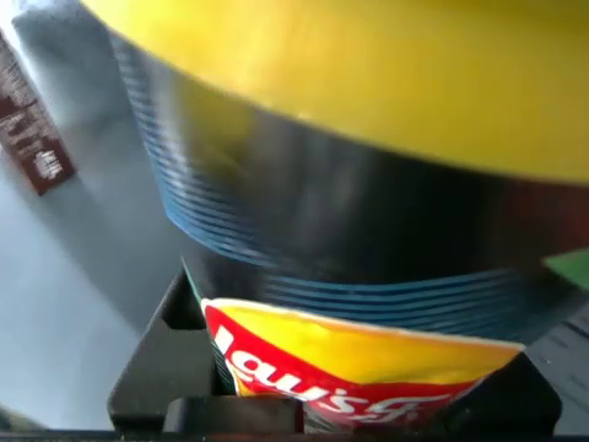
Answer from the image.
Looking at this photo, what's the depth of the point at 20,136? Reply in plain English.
The estimated depth of the point at 20,136 from the camera is 35.6 centimetres.
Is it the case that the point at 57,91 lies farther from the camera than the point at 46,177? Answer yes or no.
yes
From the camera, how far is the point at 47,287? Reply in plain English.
The z-distance from the camera to the point at 47,287 is 33.4 centimetres.
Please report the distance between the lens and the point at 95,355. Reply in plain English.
The point at 95,355 lies at roughly 29.4 centimetres from the camera.
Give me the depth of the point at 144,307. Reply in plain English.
From the viewpoint of this photo, the point at 144,307 is 32.1 centimetres away.
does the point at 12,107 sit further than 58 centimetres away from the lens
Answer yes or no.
no
